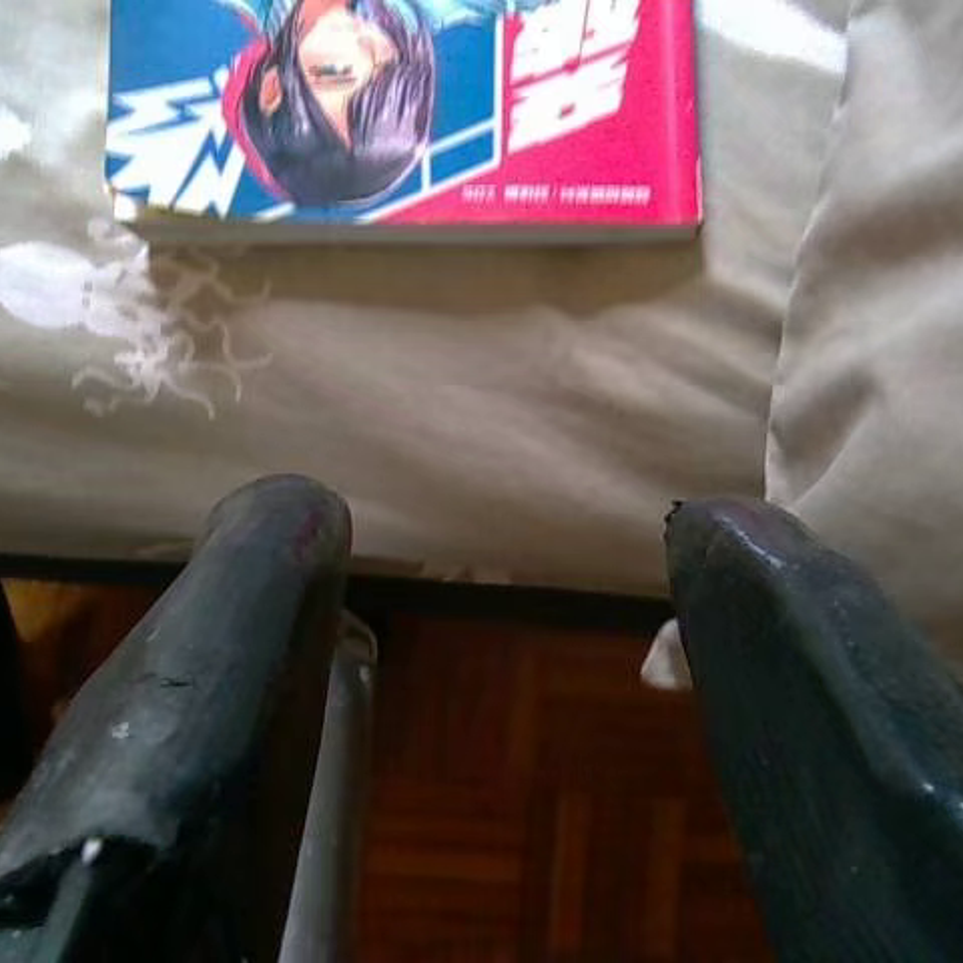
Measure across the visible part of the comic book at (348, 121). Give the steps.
Actual size ~ 15.2 cm
Edges: (109, 121), (697, 121)
Size in pixels = 697 - 109 = 588 px
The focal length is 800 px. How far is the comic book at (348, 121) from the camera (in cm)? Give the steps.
Distance from the camera = focal length * actual size / size in pixels = 800 * 15.2 / 588 = 20.7 cm
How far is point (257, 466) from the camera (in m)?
0.234
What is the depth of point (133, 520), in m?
0.254
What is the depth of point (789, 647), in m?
0.069
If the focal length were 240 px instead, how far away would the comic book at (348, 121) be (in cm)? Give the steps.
Distance from the camera = focal length * actual size / size in pixels = 240 * 15.2 / 588 = 6.2 cm
